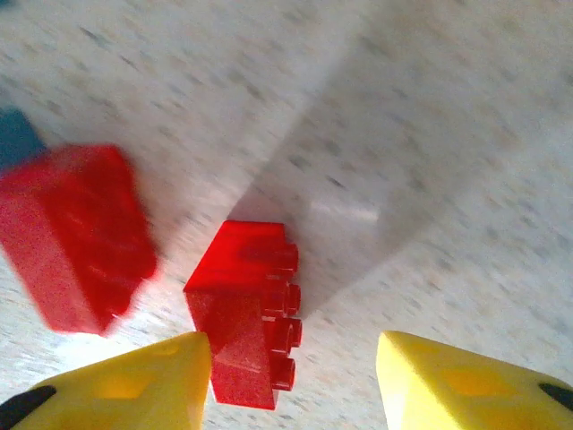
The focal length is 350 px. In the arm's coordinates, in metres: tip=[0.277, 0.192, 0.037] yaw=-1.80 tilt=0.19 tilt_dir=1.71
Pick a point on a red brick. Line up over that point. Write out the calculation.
Red brick: at (246, 313)
Going straight down, the gripper lands at: (303, 300)
Gap right in the image ≈ -0.010 m
Gap up in the image ≈ 0.013 m (measured parallel to the ground, though from here the point appears below the landing spot)
Image right, in the arm's axes = (cos(yaw), sin(yaw)) = (cos(-1.80), sin(-1.80)) = (-0.227, -0.974)
Image up, in the arm's axes = (-sin(yaw), cos(yaw)) = (0.974, -0.227)
Move = gap right × image right + gap up × image up = -0.010 × (-0.227, -0.974) + 0.013 × (0.974, -0.227) = (0.015, 0.007) m
Target = tip + move = (0.277, 0.192) + (0.015, 0.007) = (0.292, 0.199) m
Distance to move = √(0.015² + 0.007²) = 0.017 m
Lined up already (within 0.02 m)? 0.017 < 0.02, so yes
